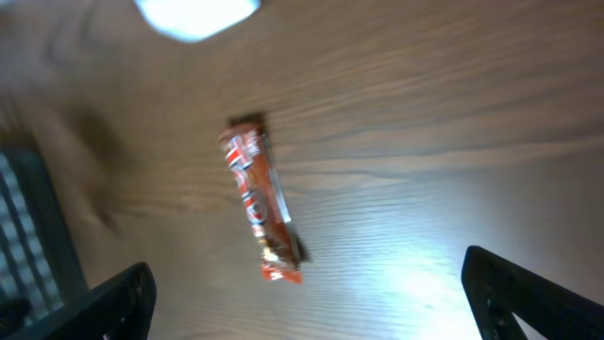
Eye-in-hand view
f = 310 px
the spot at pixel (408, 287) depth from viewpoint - 0.299 m
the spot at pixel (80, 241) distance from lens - 0.508 m
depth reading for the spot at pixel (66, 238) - 0.509 m
